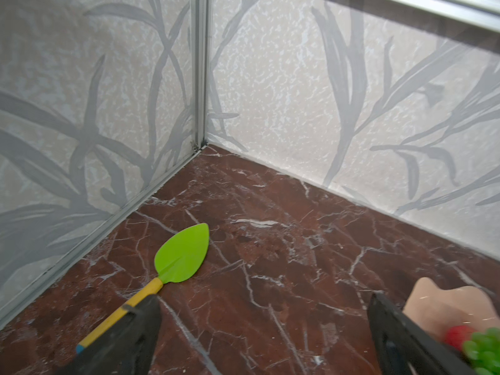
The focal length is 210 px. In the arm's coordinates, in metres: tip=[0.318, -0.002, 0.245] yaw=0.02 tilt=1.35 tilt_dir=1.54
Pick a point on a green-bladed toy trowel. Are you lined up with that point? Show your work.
Green-bladed toy trowel: pixel (185, 256)
Spot straight below the gripper: below the picture
Error right in the picture ≈ -0.073 m
Error up in the picture ≈ 0.157 m
Picture right, in the arm's axes = (cos(yaw), sin(yaw)) = (cos(0.02), sin(0.02)) = (1.000, 0.020)
Picture up, in the arm's axes = (-sin(yaw), cos(yaw)) = (-0.020, 1.000)
Move = error right × picture right + error up × picture up = -0.073 × (1.000, 0.020) + 0.157 × (-0.020, 1.000) = (-0.076, 0.156) m
Target = tip + move = (0.318, -0.002) + (-0.076, 0.156) = (0.242, 0.154) m
Length of the move = √((-0.076)² + 0.156²) = 0.174 m
Lined up (within 0.02 m)? 0.174 ≥ 0.02, so no
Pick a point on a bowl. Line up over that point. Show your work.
Bowl: pixel (445, 302)
Spot straight below the gripper: below the picture
Error right in the picture ≈ 0.353 m
Error up in the picture ≈ 0.110 m
Picture right, in the arm's axes = (cos(yaw), sin(yaw)) = (cos(0.02), sin(0.02)) = (1.000, 0.020)
Picture up, in the arm's axes = (-sin(yaw), cos(yaw)) = (-0.020, 1.000)
Move = error right × picture right + error up × picture up = 0.353 × (1.000, 0.020) + 0.110 × (-0.020, 1.000) = (0.351, 0.117) m
Target = tip + move = (0.318, -0.002) + (0.351, 0.117) = (0.669, 0.115) m
Length of the move = √(0.351² + 0.117²) = 0.370 m
Already lined up (within 0.02 m)? 0.370 ≥ 0.02, so no
